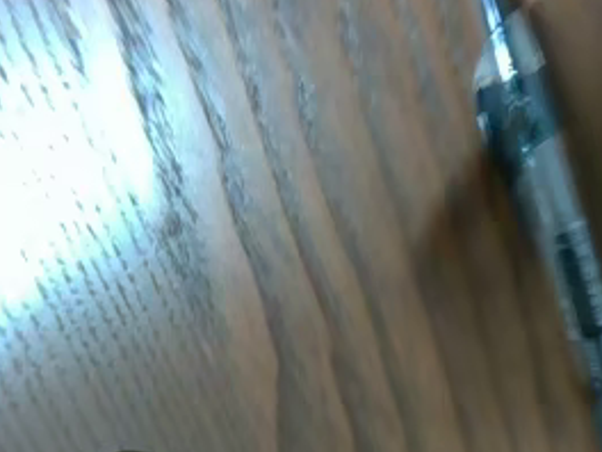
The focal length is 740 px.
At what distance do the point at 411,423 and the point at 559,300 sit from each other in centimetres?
4.5

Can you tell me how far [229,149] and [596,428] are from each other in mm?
104

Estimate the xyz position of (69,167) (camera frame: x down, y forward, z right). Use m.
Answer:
(-0.012, 0.164, -0.046)

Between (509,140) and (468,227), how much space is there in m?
0.02

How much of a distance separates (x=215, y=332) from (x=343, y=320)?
0.092 feet

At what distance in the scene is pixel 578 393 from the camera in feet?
0.53

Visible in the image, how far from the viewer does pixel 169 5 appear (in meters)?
0.15

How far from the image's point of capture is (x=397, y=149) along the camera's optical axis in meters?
0.15

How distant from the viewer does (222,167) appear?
0.16m

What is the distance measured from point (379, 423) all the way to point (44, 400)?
2.98 inches

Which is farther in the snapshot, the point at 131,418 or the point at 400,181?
the point at 131,418

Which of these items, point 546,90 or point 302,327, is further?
point 302,327

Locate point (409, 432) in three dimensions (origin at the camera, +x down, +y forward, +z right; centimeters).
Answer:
(4.8, 17.0, 2.5)

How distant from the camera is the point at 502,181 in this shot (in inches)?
5.92

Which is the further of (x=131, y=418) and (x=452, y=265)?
(x=131, y=418)

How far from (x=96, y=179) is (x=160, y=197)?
0.044ft

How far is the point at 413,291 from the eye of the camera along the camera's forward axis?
0.16 metres

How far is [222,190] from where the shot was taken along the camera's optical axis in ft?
0.53

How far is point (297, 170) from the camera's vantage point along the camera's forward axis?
0.16 meters

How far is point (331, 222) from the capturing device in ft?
0.52

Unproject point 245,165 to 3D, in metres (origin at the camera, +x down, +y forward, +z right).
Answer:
(-0.012, 0.158, -0.011)
